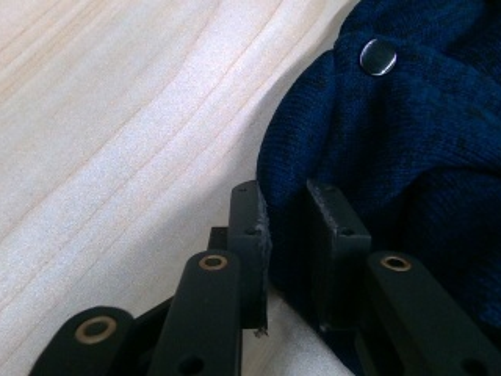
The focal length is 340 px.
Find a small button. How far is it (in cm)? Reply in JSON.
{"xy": [376, 57], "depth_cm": 9.4}
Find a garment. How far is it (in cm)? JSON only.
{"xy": [445, 140], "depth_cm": 8.5}
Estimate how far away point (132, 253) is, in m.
0.107
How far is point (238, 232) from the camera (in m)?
0.076
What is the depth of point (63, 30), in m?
0.119
